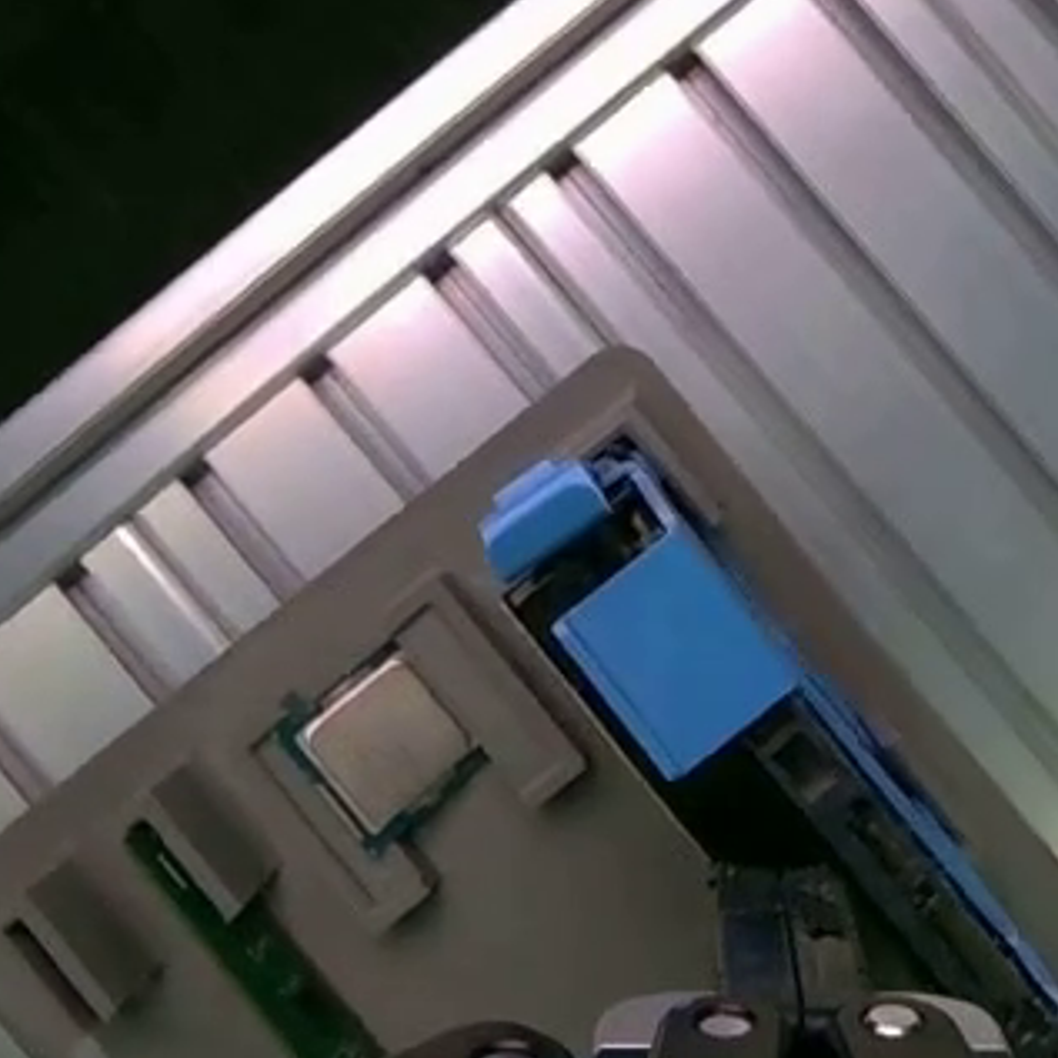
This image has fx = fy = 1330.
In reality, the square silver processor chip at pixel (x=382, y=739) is 3.1 cm wide.
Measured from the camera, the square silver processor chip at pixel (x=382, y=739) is 30.9 cm away.
